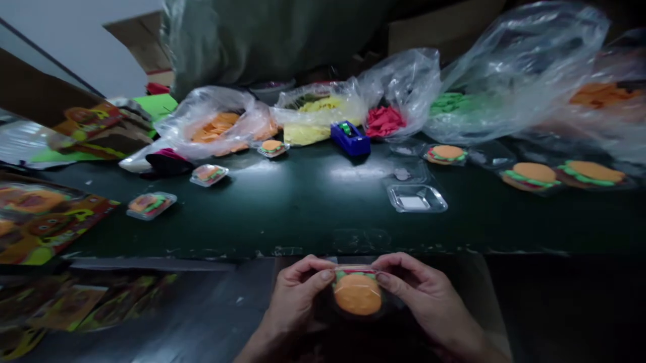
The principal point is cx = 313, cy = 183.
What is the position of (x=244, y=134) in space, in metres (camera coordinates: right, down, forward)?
(-0.233, -0.219, 0.539)

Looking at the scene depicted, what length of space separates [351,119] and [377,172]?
0.313 metres

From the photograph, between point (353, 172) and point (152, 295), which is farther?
point (152, 295)

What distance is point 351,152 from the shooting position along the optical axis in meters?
0.438

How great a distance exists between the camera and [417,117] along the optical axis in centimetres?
43.9

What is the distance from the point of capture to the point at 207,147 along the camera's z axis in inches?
20.31

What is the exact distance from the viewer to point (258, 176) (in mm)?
453

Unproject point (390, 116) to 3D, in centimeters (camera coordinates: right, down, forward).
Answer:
(25.3, -29.2, 52.6)

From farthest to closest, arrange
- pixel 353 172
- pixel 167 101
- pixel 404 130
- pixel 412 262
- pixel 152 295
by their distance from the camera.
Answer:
1. pixel 167 101
2. pixel 152 295
3. pixel 404 130
4. pixel 353 172
5. pixel 412 262

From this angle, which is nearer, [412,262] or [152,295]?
[412,262]

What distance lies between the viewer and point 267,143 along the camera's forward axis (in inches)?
19.65

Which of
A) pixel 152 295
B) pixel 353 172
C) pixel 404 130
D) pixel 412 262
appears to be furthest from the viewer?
pixel 152 295

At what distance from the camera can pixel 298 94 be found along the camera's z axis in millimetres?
590

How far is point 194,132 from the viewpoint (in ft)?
2.060

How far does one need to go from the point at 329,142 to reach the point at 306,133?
0.098 m

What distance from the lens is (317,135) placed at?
52.7 centimetres

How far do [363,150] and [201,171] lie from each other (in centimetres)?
44.0

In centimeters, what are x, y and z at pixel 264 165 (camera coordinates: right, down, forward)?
(-15.0, -7.2, 49.3)

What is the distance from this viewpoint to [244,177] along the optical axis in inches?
17.97

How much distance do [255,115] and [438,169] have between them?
618mm

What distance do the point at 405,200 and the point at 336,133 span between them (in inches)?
12.36

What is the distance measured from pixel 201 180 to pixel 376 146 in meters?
0.520

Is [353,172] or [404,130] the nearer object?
[353,172]
